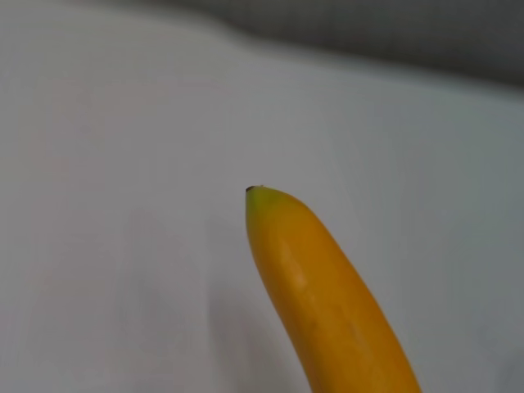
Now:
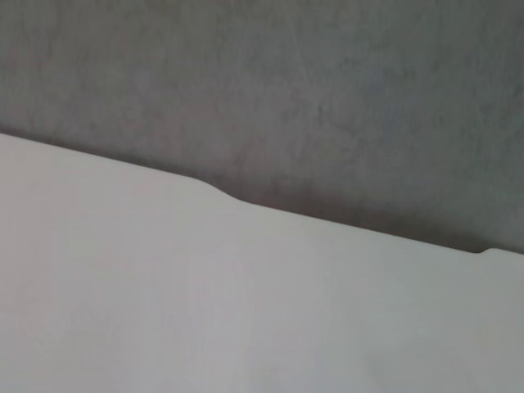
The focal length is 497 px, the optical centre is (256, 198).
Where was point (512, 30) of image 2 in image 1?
out of view
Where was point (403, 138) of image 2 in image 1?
out of view
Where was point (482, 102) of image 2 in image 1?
out of view
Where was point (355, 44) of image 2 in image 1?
out of view
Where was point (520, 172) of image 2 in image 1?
out of view
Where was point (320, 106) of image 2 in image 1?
out of view
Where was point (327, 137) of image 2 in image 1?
out of view
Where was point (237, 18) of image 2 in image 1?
out of view
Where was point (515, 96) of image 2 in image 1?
out of view
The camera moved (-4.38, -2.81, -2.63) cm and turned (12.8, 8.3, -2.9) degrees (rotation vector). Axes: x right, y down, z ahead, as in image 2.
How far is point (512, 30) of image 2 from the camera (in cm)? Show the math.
Same point in image 1: out of view, so can't triangulate
Depth ≈ 41.6 cm
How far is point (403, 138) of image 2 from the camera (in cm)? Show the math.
Same point in image 1: out of view, so can't triangulate
Depth ≈ 49.5 cm
